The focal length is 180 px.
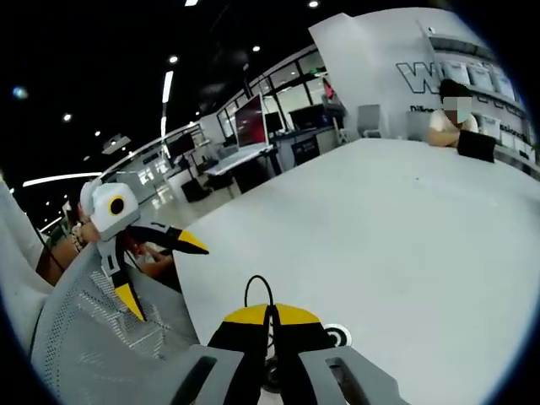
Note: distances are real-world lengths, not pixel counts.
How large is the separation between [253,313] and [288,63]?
13.996 feet

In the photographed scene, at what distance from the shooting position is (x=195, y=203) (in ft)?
11.676

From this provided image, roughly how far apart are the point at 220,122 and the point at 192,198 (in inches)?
116.28

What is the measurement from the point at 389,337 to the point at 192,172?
4.326 metres

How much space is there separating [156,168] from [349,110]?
16.485 feet

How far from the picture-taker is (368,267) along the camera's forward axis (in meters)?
0.215

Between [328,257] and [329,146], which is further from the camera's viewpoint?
[329,146]

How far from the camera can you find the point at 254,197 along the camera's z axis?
0.574 meters

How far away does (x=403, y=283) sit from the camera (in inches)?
6.65

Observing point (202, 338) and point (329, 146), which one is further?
point (329, 146)

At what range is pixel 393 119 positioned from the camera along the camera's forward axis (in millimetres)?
1605

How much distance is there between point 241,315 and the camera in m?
0.084

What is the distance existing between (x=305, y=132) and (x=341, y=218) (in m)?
2.151

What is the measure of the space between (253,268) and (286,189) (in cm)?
32.5

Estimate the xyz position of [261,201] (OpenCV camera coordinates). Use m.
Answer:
(-0.029, -0.043, 0.528)

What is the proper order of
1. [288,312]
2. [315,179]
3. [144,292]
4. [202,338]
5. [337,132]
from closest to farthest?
[288,312] < [202,338] < [144,292] < [315,179] < [337,132]

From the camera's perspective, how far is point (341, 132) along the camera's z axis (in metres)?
2.186

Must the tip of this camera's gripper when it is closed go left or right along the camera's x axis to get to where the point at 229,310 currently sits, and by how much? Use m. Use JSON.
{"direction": "left", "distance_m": 0.063}

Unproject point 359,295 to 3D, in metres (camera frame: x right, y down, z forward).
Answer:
(0.107, 0.098, 0.184)

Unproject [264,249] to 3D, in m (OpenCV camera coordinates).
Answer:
(-0.013, 0.062, 0.325)

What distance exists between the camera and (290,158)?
6.999ft

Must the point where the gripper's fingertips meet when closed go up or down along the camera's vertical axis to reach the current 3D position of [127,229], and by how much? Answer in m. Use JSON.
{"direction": "up", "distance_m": 0.043}

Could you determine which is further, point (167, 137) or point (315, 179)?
point (167, 137)

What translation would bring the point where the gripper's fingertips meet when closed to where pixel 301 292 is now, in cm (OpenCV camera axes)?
(3.5, 3.9, 9.4)

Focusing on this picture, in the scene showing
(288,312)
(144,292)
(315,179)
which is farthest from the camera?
(315,179)

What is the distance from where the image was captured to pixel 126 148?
3.739m

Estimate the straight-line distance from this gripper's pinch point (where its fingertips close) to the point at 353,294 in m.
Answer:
0.122
